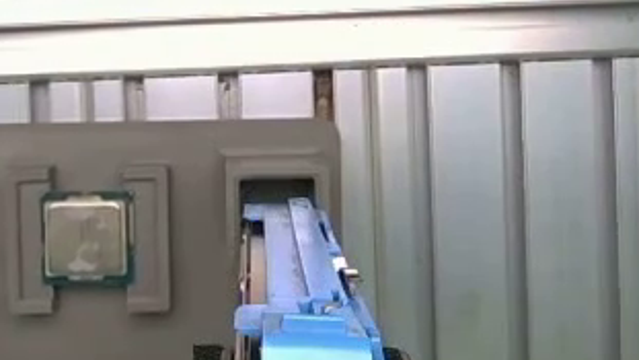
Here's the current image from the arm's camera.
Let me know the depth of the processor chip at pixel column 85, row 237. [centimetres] Roughly 32.5 cm.
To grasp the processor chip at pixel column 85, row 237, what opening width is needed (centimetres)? 3.6 cm wide.
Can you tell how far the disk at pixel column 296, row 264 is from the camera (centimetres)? Estimated at 19.6 cm.
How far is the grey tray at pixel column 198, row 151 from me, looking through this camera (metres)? Approximately 0.337 m.
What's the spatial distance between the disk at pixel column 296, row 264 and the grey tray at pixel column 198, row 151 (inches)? Around 5.8 in, point to point.
